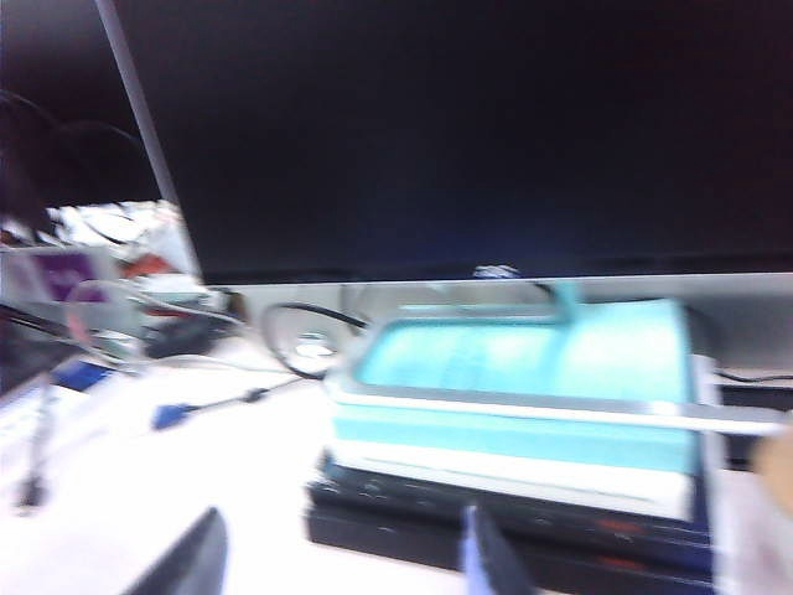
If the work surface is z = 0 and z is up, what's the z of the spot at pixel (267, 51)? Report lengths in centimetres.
Its height is 34.8 cm.

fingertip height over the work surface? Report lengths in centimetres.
I'd estimate 27.6 cm.

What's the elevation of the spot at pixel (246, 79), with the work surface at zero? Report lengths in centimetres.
It's 33.4 cm up.

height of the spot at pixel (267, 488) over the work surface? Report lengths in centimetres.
Its height is 0.0 cm.

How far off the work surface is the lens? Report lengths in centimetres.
The camera is at 34.8 cm.

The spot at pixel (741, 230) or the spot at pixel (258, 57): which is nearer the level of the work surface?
It's the spot at pixel (741, 230).

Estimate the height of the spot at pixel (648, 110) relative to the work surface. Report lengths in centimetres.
It's 28.2 cm up.

